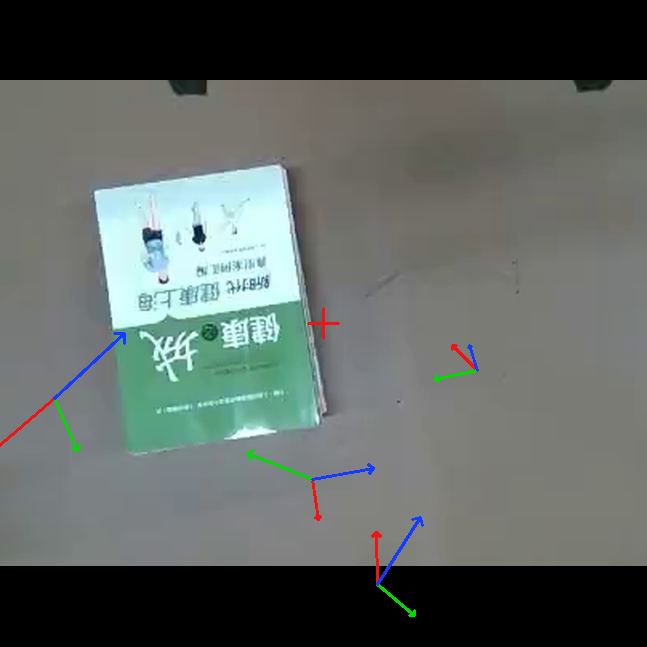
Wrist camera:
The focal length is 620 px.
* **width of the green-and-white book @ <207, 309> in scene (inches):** 7.1
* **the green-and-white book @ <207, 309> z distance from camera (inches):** 22.0
